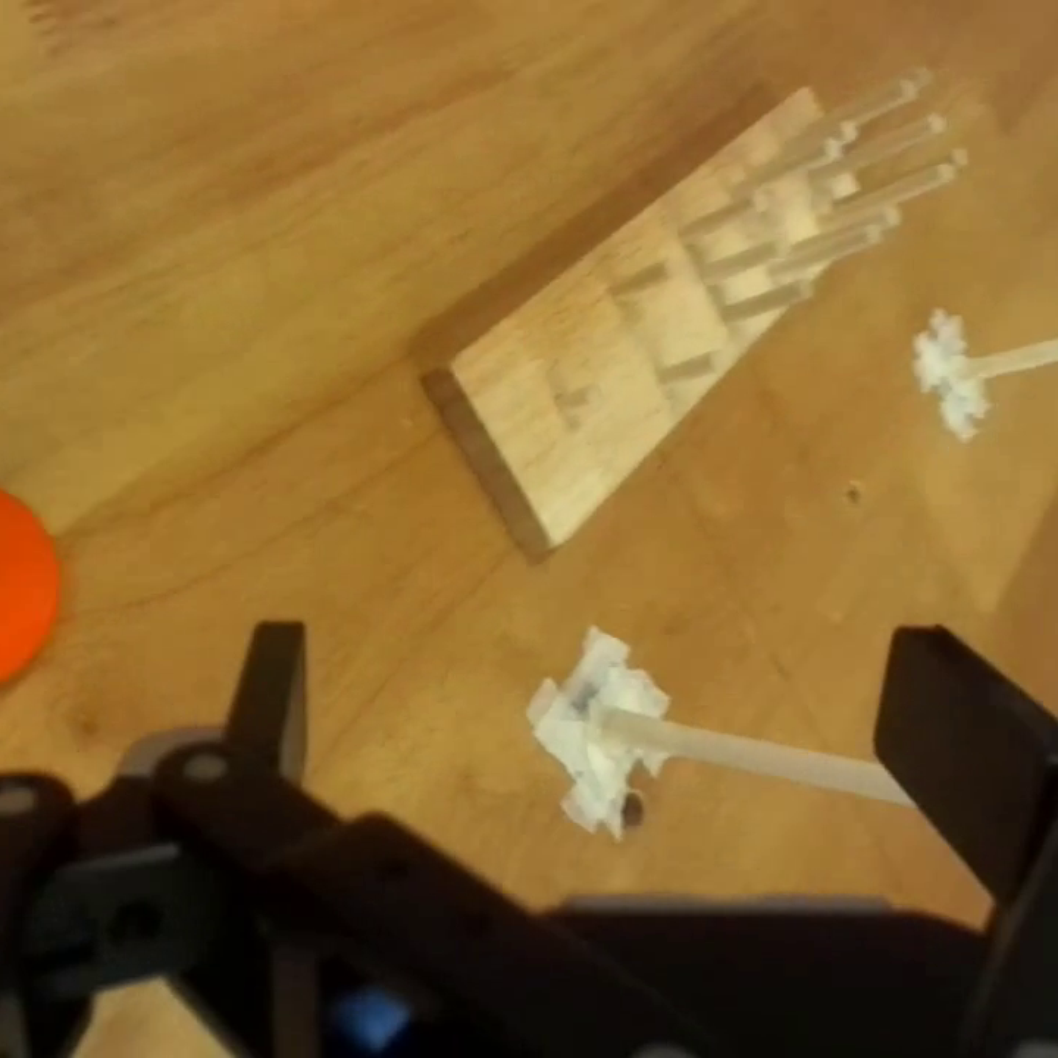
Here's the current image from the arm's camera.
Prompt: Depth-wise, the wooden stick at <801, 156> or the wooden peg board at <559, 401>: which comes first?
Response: wooden peg board

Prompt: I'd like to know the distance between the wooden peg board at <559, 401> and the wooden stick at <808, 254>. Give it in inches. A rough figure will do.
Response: 5

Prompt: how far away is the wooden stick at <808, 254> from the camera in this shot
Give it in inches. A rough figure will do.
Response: 14

